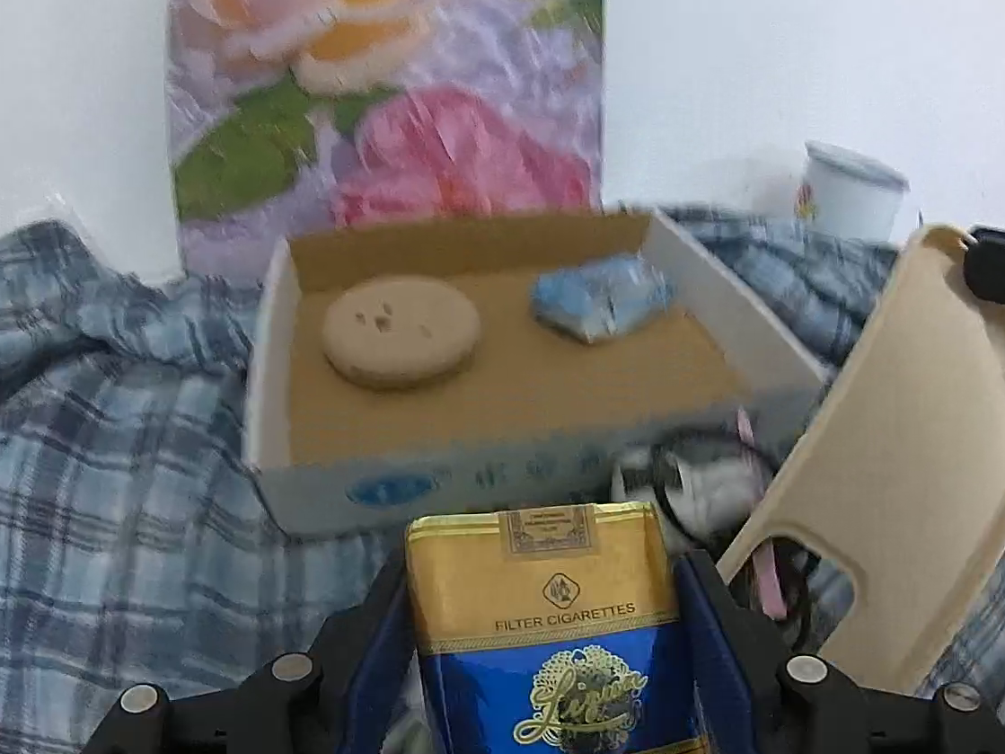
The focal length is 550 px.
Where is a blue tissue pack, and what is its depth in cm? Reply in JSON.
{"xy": [599, 300], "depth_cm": 29.3}
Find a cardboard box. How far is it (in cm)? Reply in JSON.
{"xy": [307, 474], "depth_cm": 16.6}
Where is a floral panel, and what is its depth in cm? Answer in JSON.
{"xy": [390, 45], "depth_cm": 28.2}
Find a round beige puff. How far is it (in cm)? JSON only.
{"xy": [403, 332], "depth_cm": 26.4}
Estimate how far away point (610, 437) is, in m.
0.200
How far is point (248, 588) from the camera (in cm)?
16.9
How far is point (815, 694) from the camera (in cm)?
7.0
